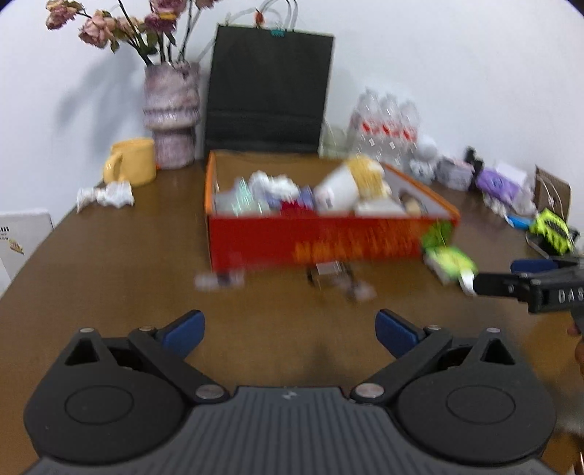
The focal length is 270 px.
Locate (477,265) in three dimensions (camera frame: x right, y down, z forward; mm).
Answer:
(302, 33, 366)

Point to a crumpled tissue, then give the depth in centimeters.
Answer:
(106, 194), 38.5 centimeters

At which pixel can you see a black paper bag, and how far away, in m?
(268,91), 0.509 m

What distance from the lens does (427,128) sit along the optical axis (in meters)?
0.71

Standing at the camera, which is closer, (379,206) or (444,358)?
(444,358)

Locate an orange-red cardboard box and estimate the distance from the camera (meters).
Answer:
[321, 241], 0.289 meters

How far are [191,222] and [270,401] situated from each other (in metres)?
0.35

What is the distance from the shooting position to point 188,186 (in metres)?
0.48

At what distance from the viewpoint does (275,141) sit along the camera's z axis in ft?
1.86

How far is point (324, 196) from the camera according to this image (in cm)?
38.2

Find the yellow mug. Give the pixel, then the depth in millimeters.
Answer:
[131,166], 443 millimeters

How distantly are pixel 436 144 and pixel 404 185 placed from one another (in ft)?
1.22

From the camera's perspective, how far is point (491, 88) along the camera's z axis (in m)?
0.64

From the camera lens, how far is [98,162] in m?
0.60

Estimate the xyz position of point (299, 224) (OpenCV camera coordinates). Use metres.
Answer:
(0.008, -0.020, 0.268)

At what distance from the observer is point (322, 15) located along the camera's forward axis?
1.650 feet

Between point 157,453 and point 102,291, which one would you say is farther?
point 102,291

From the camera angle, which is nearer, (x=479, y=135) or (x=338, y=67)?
(x=338, y=67)

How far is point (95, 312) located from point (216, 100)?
468 millimetres

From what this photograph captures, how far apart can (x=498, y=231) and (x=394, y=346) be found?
59.4 cm

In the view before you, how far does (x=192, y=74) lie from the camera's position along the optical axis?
0.47 metres
